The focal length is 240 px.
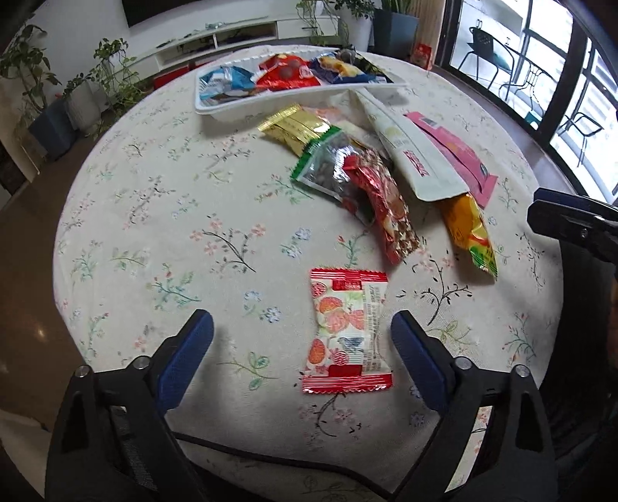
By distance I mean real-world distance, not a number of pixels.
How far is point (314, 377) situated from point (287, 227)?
0.100 metres

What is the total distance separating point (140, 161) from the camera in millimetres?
222

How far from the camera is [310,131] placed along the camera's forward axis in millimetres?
191

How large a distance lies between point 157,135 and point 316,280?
278mm

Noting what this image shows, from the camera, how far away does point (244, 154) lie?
0.211 m

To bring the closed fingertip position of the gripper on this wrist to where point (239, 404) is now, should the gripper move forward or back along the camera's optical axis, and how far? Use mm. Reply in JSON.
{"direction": "back", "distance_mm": 20}

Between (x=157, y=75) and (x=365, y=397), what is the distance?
2315 mm

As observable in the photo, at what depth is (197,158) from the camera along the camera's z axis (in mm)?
213

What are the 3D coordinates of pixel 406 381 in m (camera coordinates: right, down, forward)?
(0.060, 0.075, 0.111)

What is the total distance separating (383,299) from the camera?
0.136m

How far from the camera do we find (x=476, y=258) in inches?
4.81

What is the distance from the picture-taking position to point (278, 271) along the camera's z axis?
151 millimetres

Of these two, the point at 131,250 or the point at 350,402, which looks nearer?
the point at 350,402

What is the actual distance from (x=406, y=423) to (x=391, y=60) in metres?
0.598

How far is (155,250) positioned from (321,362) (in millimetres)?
145

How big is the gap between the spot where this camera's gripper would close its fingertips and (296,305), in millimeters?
10

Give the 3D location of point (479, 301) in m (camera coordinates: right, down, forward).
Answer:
(0.121, 0.037, 0.127)

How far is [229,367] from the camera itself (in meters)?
0.122

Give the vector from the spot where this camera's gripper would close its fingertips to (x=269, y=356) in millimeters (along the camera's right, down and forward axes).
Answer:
(-18, 27, -6)

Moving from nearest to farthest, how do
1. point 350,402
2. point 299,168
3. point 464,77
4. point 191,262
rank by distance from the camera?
point 350,402 → point 191,262 → point 299,168 → point 464,77

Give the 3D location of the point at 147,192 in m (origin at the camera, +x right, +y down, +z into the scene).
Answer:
(-0.150, -0.054, 0.194)

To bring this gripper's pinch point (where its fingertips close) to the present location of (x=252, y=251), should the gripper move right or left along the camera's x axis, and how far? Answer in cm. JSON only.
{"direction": "left", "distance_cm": 3.3}

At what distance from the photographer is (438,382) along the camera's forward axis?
6.1cm

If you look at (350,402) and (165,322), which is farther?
(165,322)

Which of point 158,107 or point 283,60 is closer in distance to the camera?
point 283,60

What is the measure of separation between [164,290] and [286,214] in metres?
0.104

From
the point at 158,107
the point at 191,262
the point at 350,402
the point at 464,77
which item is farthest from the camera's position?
the point at 464,77
